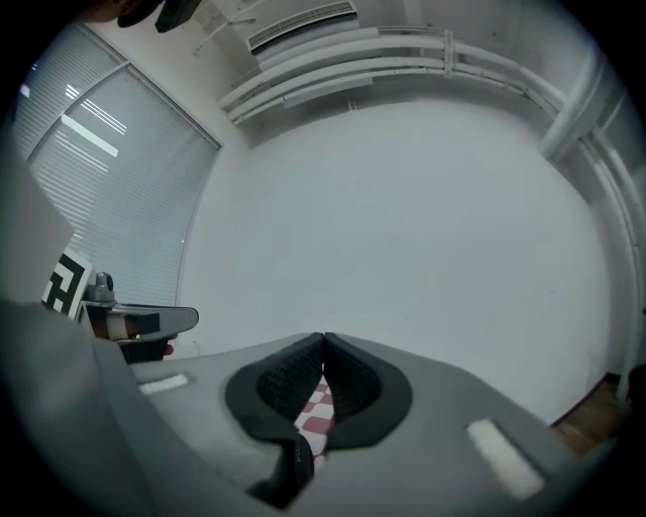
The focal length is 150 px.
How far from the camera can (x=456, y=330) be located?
466 mm

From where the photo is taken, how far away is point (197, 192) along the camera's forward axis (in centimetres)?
80.8

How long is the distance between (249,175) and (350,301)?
1.254m

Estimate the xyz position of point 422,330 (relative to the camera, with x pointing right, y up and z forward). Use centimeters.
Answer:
(38.7, -28.5, 51.4)

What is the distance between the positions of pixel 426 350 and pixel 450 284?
11.32 inches

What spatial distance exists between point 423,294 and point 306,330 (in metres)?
0.534

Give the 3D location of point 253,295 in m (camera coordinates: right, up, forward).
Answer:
(-0.402, -0.205, 0.802)

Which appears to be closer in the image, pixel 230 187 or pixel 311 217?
pixel 311 217

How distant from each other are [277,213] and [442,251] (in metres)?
0.903

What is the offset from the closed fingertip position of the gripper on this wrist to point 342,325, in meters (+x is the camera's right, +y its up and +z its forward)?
(0.082, -0.233, 0.515)

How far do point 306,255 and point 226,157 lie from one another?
114.5 cm

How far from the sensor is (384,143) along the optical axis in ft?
2.579

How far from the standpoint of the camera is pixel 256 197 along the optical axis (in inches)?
39.43

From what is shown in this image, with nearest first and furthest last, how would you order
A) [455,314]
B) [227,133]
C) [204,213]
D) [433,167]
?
[455,314], [433,167], [204,213], [227,133]

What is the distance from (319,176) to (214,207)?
78.3cm

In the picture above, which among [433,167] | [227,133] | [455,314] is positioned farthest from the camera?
[227,133]

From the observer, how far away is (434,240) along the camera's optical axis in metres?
0.583

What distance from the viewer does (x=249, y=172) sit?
1128 millimetres

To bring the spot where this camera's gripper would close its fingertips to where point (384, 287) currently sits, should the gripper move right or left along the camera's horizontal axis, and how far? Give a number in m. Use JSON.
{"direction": "right", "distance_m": 0.254}

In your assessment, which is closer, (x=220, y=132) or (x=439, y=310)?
(x=439, y=310)

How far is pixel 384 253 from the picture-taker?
64.3cm

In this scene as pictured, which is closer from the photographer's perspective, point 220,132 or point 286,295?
point 286,295

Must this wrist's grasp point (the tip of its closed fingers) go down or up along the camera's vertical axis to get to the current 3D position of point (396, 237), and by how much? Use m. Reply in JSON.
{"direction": "up", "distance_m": 0.148}

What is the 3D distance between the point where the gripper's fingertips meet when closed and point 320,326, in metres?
0.598

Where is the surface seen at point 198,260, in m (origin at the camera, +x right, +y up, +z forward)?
(-0.810, -0.006, 0.810)

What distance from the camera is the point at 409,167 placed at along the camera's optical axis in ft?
2.297

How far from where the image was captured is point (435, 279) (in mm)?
547
